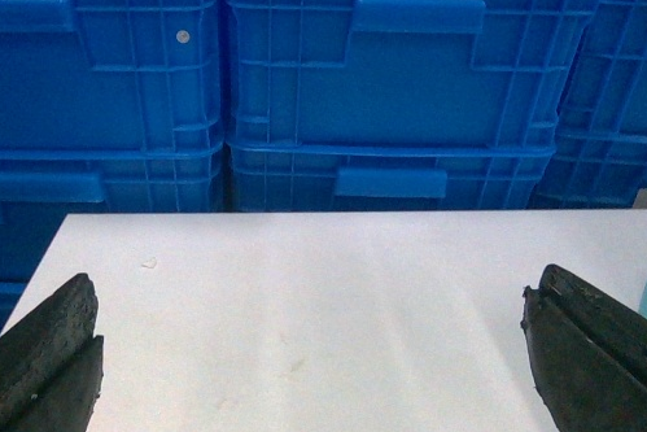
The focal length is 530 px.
Query: I need to know whether the large deep-blue plastic crate at 442,43 is less than 75 cm from the hand's fingertips. Reply YES or NO.
Result: YES.
